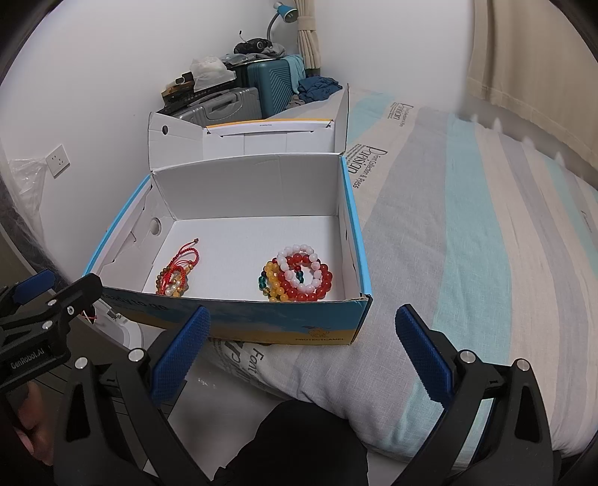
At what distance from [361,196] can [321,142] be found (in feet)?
0.62

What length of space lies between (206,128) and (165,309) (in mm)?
505

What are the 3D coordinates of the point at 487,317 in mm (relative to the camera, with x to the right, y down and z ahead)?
(268, 108, 247)

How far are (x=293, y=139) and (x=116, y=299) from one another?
0.50m

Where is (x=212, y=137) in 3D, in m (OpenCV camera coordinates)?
(-0.243, -0.278, 0.522)

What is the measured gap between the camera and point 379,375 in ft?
0.73

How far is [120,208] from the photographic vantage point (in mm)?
749

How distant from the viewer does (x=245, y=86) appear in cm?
89.1

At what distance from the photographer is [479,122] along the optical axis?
0.85 metres

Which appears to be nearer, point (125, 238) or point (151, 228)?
point (125, 238)

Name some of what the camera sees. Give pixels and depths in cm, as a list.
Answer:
- striped bed (467, 232): 36.4 cm

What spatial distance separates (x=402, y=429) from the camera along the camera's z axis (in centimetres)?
17.7

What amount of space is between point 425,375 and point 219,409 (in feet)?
2.75

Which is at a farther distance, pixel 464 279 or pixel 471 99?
pixel 471 99

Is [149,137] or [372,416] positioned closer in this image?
[372,416]

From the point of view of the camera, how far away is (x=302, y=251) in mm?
330

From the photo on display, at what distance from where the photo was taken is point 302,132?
1.697 feet

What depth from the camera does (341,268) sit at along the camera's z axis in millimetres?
326
